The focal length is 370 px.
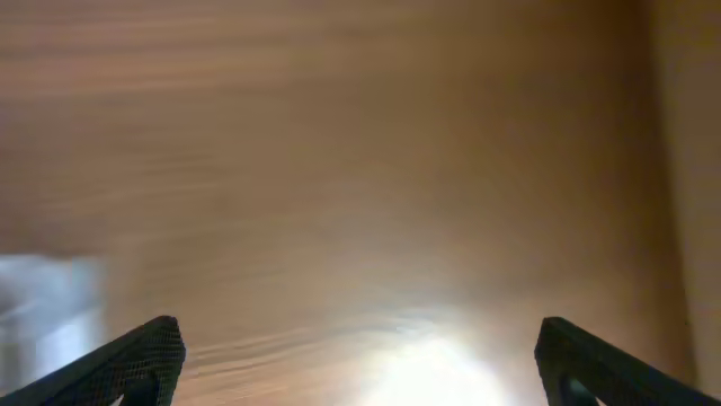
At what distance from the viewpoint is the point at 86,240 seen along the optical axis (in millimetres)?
316

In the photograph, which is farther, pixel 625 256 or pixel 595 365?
pixel 625 256

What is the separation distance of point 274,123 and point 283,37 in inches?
3.46

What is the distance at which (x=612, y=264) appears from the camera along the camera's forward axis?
1.520 ft

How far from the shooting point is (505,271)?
1.387 feet

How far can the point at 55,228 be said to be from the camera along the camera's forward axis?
1.021ft

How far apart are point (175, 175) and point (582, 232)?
0.469 meters

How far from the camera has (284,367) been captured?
357 mm

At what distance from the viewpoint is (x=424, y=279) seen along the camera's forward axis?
1.302 ft

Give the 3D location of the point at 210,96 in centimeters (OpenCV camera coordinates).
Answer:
(-14.0, -10.0, 34.6)

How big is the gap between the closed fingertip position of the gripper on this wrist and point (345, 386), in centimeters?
31.6

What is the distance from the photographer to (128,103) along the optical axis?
0.329m

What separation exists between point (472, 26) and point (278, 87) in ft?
0.779

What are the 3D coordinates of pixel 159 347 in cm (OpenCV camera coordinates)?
(-4.6, 3.4, 8.5)

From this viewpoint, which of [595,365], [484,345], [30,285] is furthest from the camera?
[484,345]

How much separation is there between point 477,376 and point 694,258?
353mm

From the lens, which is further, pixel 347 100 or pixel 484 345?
pixel 484 345

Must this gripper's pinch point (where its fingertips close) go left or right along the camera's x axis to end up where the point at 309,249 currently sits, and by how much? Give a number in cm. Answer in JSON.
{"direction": "left", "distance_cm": 4.8}

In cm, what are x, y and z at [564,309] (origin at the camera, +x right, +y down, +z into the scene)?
(25.4, 13.2, 44.3)

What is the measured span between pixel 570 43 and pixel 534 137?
0.135 m

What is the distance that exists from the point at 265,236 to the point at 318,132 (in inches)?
4.58

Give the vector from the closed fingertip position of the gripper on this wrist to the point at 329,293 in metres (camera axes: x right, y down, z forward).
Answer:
(-0.028, 0.058, 0.275)

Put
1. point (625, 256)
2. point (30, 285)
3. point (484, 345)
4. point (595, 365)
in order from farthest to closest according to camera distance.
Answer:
point (625, 256) > point (484, 345) > point (30, 285) > point (595, 365)

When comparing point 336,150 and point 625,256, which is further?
point 625,256

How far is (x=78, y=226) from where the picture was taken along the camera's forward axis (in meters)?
0.315

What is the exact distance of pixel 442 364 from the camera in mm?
399

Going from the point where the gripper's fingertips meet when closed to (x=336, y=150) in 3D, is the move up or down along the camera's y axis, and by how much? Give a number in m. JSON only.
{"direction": "up", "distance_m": 0.087}
